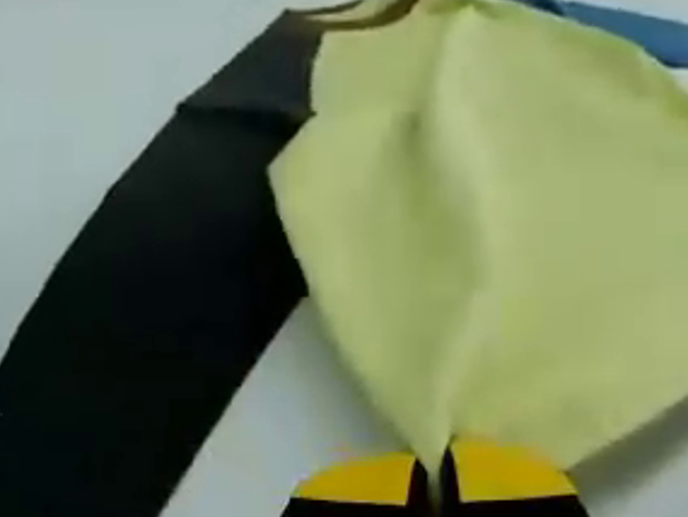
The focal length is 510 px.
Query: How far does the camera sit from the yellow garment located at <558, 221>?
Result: about 22 cm
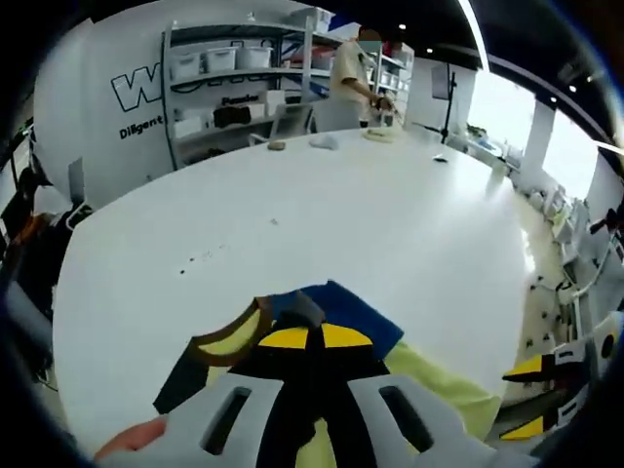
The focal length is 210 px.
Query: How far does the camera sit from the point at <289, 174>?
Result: about 66 cm
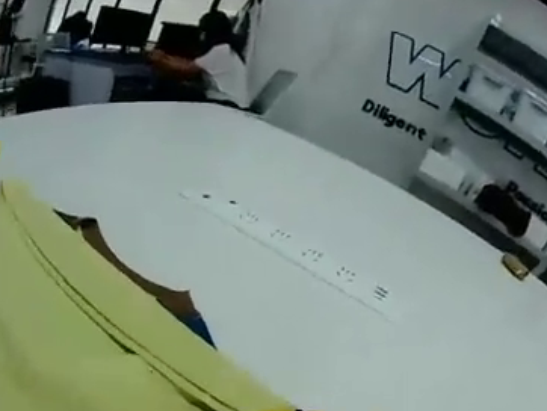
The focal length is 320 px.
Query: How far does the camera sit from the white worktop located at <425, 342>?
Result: about 26 cm
